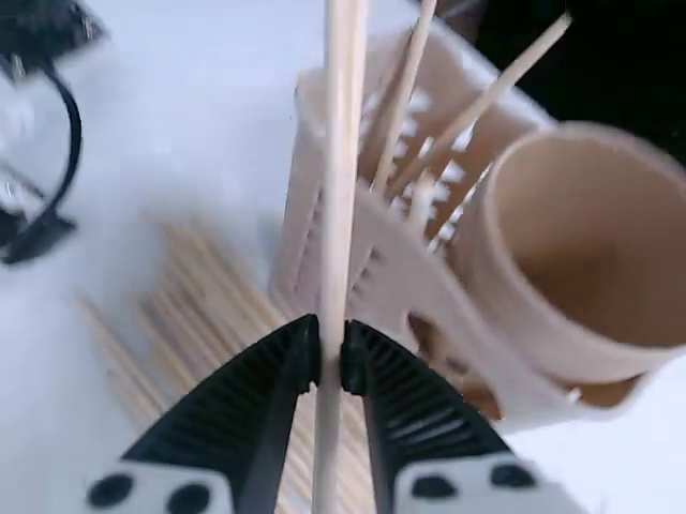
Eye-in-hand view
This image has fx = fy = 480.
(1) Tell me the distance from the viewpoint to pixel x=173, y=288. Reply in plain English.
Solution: The estimated depth of pixel x=173, y=288 from the camera is 28.5 cm.
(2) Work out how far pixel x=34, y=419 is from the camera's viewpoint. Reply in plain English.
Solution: Pixel x=34, y=419 lies at roughly 24.1 cm from the camera.
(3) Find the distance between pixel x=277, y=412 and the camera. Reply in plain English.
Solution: From the viewpoint of this photo, pixel x=277, y=412 is 9.9 cm away.
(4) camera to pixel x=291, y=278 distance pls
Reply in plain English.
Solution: From the lens, pixel x=291, y=278 is about 26.7 cm away.
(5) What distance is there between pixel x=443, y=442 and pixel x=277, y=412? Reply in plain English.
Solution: Between pixel x=443, y=442 and pixel x=277, y=412, the distance is 3.4 cm.
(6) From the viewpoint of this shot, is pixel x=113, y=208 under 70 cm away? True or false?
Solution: true
